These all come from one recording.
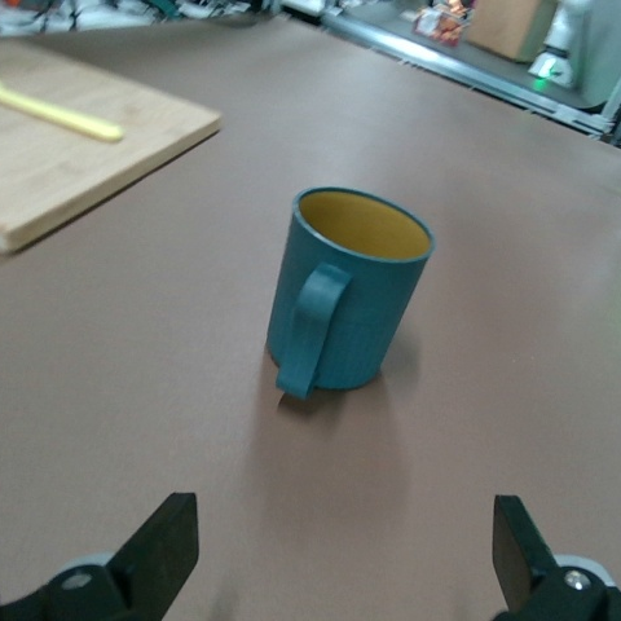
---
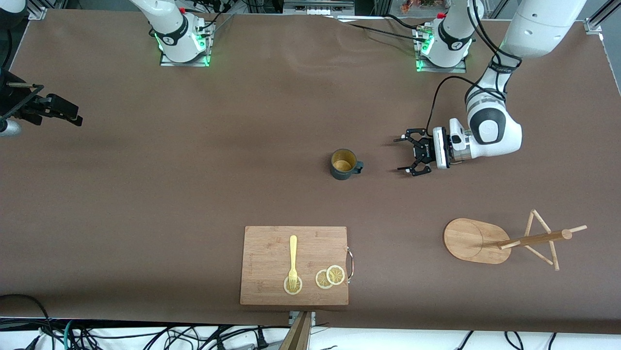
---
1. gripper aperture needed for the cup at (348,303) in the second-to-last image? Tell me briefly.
About 2.9 inches, judging by the image.
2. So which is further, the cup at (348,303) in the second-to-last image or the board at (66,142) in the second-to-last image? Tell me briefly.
The board is more distant.
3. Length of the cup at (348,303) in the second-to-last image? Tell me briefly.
Roughly 4.6 inches at its longest.
